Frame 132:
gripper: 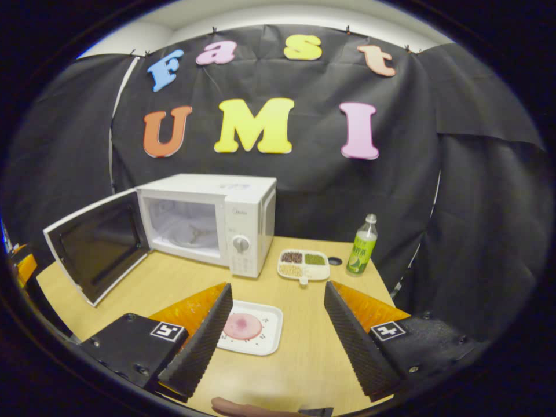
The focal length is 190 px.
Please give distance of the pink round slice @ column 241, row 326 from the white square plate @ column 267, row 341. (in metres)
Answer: roughly 0.069 meters
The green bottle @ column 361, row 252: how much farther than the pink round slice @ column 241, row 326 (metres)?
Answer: roughly 0.159 meters
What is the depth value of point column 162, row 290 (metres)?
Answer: roughly 0.380 meters
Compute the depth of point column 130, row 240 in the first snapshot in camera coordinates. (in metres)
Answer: roughly 0.427 meters
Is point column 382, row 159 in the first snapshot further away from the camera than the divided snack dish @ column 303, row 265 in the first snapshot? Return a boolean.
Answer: true
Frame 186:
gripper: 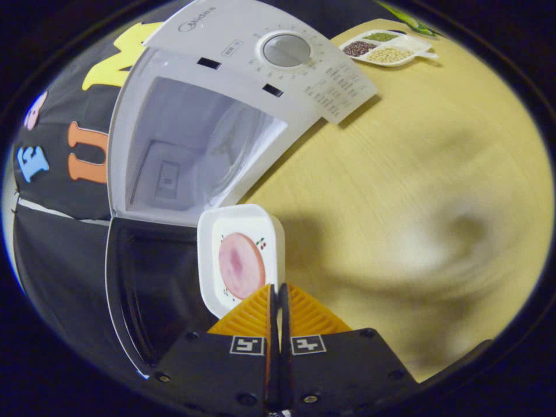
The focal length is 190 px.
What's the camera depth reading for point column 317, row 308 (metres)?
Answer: roughly 0.099 meters
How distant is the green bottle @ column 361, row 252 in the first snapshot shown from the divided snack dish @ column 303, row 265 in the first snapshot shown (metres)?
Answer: roughly 0.184 meters
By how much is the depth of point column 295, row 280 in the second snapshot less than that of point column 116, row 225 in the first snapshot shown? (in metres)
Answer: 0.137 meters
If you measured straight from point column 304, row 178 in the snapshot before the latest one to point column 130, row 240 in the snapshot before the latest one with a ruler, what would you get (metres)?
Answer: roughly 0.697 meters
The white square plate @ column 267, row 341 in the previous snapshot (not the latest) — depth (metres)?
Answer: roughly 0.272 meters
